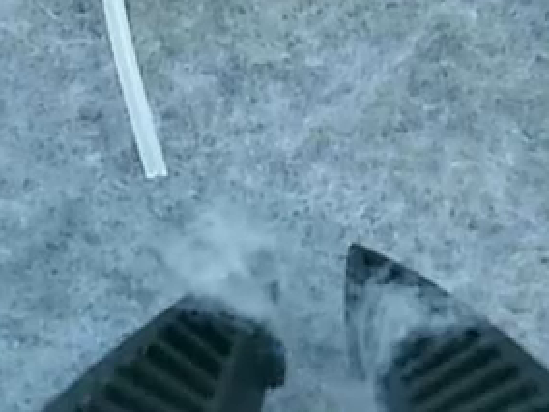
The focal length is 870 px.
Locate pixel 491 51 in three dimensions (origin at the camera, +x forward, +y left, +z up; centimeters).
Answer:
(13.3, -3.4, 2.4)

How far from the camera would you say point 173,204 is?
5.62 inches

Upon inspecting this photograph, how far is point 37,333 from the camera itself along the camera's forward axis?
146 millimetres

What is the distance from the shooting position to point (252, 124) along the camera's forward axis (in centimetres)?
14.1

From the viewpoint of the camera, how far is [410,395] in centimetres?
10.2

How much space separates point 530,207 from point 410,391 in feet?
0.141

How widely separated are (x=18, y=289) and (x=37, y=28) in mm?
43

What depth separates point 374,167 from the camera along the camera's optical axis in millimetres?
137

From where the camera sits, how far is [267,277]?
5.50 inches

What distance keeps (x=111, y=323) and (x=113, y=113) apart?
0.034 meters

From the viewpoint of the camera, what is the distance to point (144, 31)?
0.474 feet

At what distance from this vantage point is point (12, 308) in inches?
5.80

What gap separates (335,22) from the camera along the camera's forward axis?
0.138 meters

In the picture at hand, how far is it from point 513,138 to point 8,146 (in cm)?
8.3

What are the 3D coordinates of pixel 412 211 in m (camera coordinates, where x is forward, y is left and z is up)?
(0.135, -0.022, -0.001)

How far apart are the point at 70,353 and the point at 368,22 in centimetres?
7.2

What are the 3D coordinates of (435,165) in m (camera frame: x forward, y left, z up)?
(0.135, -0.025, 0.006)
